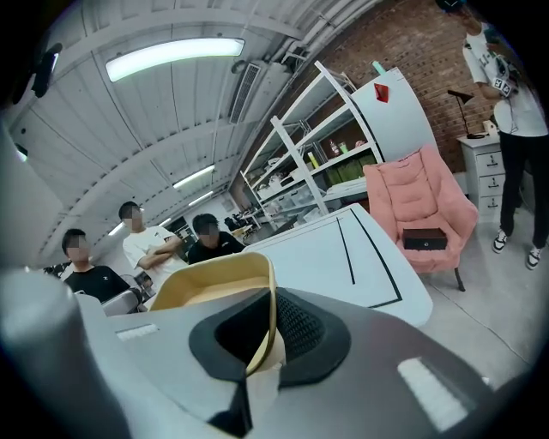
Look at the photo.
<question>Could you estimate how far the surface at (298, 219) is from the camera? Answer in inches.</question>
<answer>about 89.2 in</answer>
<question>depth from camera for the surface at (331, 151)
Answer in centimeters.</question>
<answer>about 178.9 cm</answer>
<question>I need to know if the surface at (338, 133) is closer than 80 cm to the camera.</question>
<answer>no</answer>
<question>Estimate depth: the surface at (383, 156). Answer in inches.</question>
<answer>about 36.2 in</answer>
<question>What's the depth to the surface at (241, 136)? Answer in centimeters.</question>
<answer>about 302.4 cm</answer>
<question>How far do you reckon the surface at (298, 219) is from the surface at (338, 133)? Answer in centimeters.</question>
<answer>about 150.1 cm</answer>
